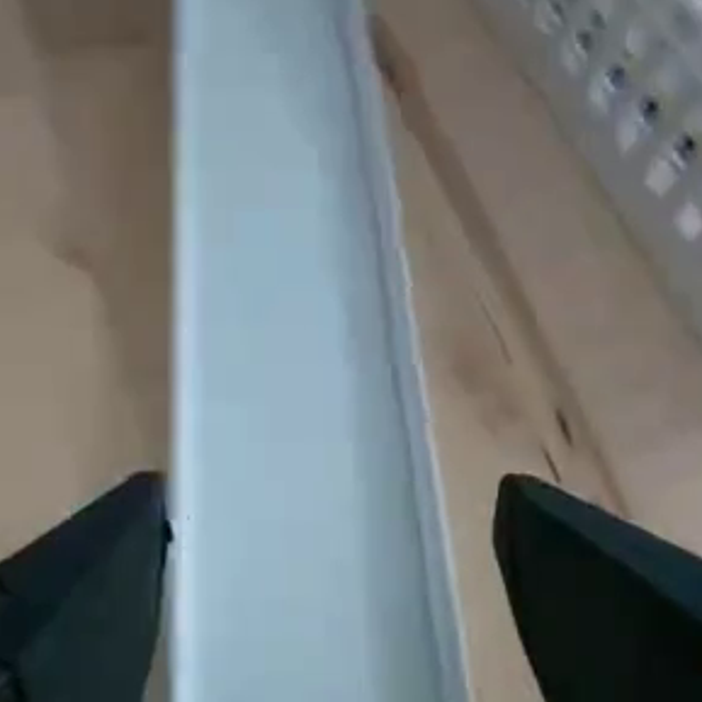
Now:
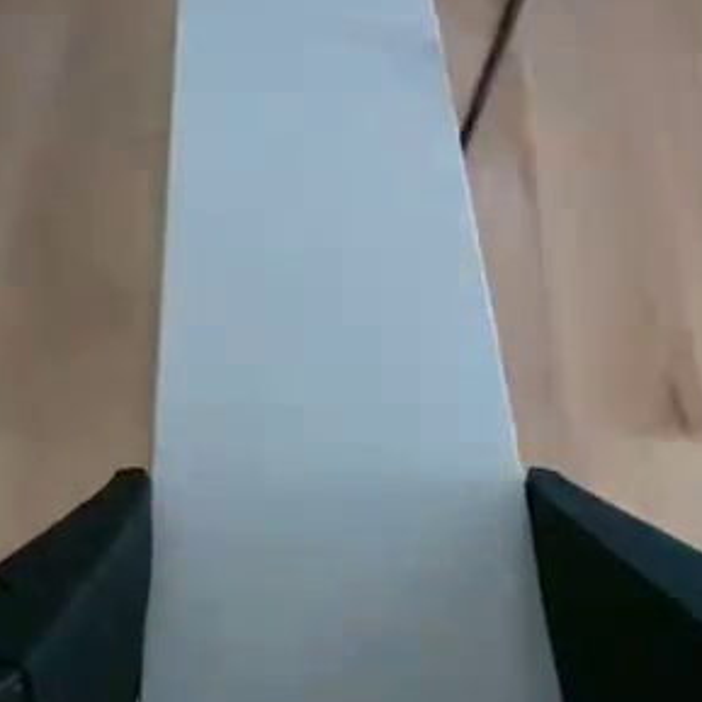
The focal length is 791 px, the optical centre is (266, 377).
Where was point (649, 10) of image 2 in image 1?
out of view
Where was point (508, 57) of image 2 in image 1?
out of view
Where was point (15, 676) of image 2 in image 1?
on the gripper
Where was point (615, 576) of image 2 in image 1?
on the gripper
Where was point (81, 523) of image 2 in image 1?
on the gripper
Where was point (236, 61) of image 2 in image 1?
out of view
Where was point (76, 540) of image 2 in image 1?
on the gripper
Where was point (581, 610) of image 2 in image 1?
on the gripper
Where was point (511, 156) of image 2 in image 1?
out of view
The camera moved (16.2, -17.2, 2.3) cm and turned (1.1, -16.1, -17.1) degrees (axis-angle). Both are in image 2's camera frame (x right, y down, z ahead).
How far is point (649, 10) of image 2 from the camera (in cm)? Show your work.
Same point in image 1: out of view, so can't triangulate
Estimated depth ≈ 31.3 cm
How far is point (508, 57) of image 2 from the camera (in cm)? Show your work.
Same point in image 1: out of view, so can't triangulate
Estimated depth ≈ 29.7 cm
